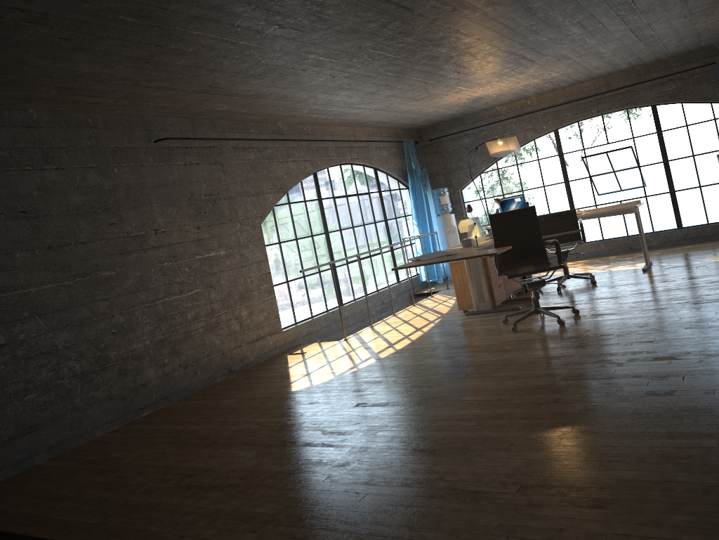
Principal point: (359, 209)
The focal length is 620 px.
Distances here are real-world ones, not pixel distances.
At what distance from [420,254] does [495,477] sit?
684 centimetres

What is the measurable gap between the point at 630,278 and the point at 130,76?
5378mm

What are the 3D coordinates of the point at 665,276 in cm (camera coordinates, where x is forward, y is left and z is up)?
(641, -317, -69)

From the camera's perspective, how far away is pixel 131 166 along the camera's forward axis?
5.38 metres

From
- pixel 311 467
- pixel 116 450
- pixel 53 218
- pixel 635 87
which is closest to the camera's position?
pixel 311 467

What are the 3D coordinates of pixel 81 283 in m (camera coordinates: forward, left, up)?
(4.79, 2.15, -0.57)

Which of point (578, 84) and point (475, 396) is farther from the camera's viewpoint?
point (578, 84)

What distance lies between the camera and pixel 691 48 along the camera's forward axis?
7994mm

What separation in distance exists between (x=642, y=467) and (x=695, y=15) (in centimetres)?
516

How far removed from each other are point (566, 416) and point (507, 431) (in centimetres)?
32

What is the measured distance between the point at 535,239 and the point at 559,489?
11.5 ft

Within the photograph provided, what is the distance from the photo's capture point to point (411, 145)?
974cm

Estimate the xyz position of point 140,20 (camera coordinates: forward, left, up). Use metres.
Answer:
(3.42, 1.21, 1.05)

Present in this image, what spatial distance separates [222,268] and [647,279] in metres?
4.37

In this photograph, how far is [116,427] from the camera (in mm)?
4813

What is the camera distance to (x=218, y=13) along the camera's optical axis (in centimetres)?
356

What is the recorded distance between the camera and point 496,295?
21.2 ft

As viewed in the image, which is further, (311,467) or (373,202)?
(373,202)

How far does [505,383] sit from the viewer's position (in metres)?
3.91

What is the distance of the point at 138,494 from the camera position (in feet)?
10.8

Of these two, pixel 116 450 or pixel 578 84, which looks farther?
pixel 578 84

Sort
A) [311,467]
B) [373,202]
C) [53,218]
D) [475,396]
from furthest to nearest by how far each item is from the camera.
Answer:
1. [373,202]
2. [53,218]
3. [475,396]
4. [311,467]

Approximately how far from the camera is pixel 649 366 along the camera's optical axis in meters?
3.67
